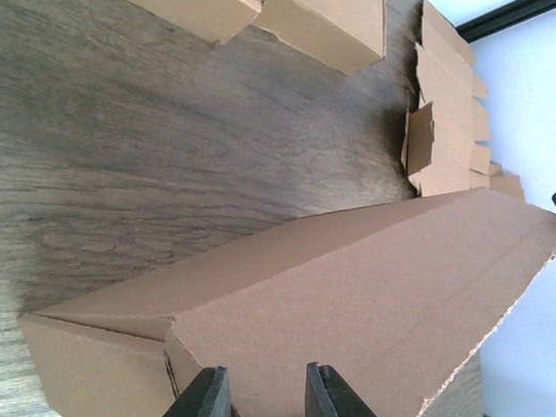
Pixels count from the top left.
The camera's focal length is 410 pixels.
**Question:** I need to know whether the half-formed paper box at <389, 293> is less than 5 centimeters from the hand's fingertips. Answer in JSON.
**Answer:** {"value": false}

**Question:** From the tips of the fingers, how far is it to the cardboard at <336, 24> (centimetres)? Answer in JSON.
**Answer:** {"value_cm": 39.8}

